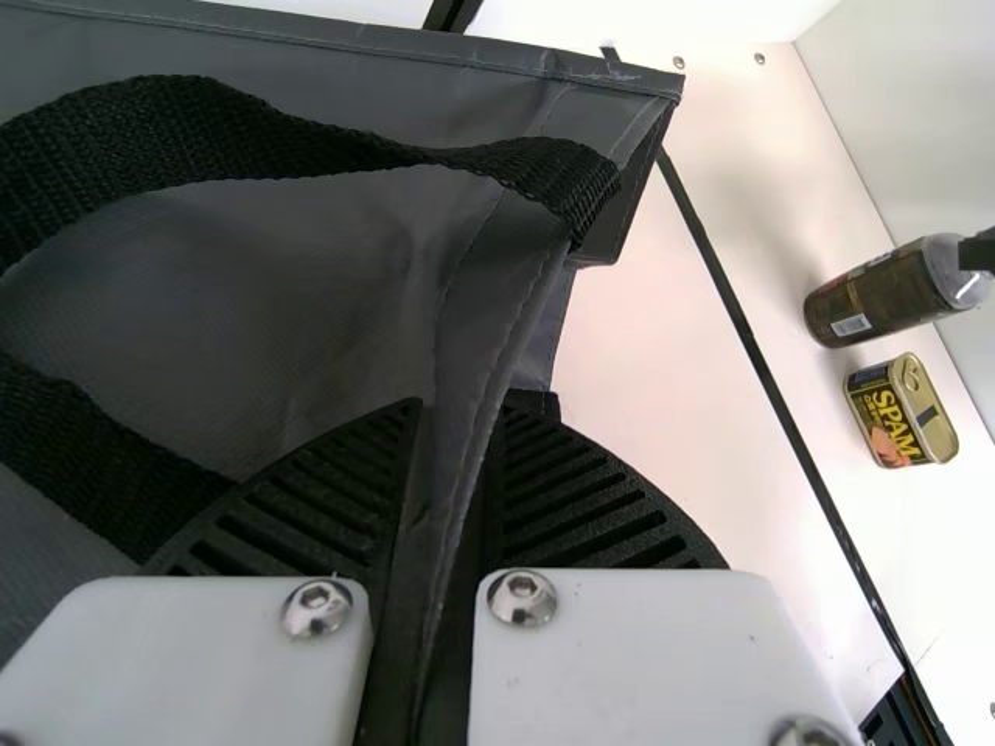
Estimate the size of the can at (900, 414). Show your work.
Real span ≈ 9.3 cm
Endpoints: (878, 365), (922, 463)
Apparent span = √((922 - 878)² + (463 - 365)²) = 107 px
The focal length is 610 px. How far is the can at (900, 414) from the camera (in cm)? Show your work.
Depth = focal length × real span / apparent span = 610 × 9.3 / 107 = 53.0 cm
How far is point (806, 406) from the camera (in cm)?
54.3
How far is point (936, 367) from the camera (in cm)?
65.8
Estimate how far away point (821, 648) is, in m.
0.470
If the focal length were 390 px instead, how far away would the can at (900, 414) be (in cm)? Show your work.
Depth = focal length × real span / apparent span = 390 × 9.3 / 107 = 33.9 cm
